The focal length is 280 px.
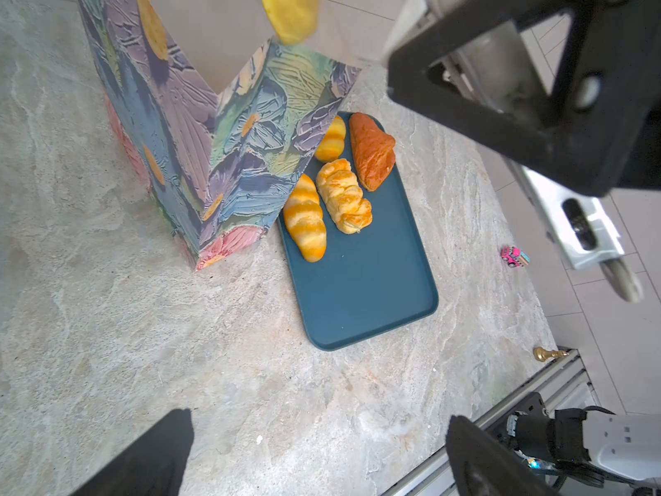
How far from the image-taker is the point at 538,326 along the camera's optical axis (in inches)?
25.40

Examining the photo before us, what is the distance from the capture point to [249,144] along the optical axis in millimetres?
181

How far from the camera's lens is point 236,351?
341 millimetres

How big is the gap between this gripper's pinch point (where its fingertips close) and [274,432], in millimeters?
296

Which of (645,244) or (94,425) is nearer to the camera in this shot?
(94,425)

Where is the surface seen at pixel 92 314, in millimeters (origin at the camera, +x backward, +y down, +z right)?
(-288, 67, -257)

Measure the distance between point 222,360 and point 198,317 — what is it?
0.188ft

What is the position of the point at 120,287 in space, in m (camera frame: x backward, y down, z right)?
(-0.306, 0.042, -0.240)

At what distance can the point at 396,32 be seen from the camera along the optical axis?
10.7 centimetres

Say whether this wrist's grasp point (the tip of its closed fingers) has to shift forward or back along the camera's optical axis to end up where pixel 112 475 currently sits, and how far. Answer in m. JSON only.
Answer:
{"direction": "back", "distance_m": 0.034}

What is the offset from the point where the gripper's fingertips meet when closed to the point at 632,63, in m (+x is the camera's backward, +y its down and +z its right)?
(0.024, -0.094, 0.071)

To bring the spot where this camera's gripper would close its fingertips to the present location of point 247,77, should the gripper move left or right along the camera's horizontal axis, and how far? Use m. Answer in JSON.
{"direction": "left", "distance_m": 0.036}

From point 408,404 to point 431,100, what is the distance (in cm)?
43.7

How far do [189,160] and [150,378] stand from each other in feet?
0.789

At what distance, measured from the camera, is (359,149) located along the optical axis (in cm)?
50.2

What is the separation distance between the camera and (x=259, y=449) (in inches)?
12.54

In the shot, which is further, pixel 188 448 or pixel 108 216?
pixel 108 216

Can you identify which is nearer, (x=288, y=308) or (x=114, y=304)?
(x=114, y=304)

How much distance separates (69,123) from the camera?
0.335 meters

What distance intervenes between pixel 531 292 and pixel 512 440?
1.077 ft

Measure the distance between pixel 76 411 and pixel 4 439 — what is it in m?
0.052

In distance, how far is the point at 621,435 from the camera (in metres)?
0.366

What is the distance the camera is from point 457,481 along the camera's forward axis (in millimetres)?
85

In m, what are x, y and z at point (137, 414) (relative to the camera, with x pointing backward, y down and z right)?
(-0.278, 0.164, -0.204)

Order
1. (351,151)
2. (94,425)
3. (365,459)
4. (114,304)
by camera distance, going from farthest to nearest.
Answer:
1. (351,151)
2. (365,459)
3. (114,304)
4. (94,425)

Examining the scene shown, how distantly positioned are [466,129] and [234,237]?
28.3cm

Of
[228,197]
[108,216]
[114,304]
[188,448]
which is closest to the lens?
[188,448]
